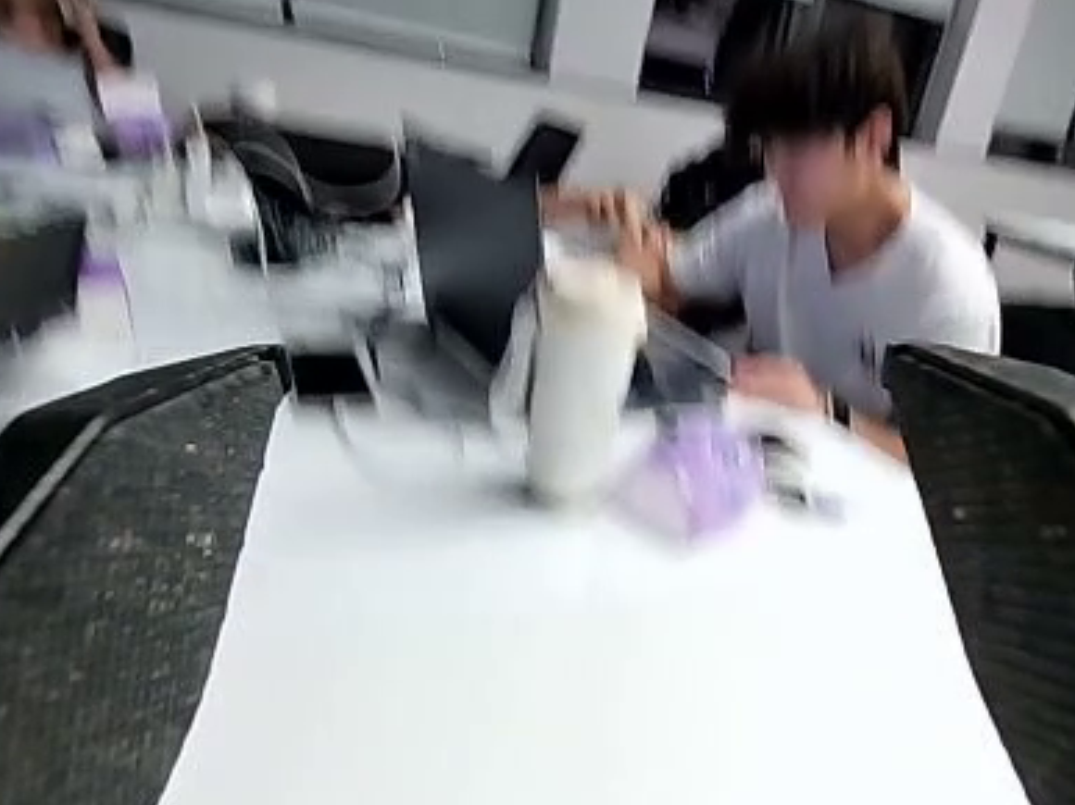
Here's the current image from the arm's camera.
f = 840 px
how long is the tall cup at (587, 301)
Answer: 19.4 cm
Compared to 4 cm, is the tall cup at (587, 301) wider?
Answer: yes
